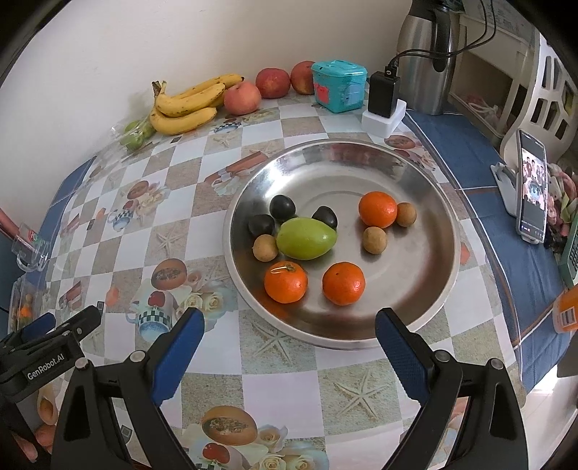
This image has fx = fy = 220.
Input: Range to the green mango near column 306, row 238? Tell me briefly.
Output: Estimated at 7.6 inches.
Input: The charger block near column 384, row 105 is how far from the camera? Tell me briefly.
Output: Roughly 10.1 inches from the viewpoint.
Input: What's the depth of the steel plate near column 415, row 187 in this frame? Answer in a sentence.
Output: That's 8.7 inches.
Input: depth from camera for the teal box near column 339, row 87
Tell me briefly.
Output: Estimated at 11.3 inches.
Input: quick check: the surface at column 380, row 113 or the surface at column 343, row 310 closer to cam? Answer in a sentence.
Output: The closer one is the surface at column 343, row 310.
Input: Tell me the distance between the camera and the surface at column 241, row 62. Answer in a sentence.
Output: The camera is 14.6 inches from the surface at column 241, row 62.
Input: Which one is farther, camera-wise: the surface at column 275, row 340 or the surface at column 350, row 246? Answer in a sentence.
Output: The surface at column 350, row 246 is further.
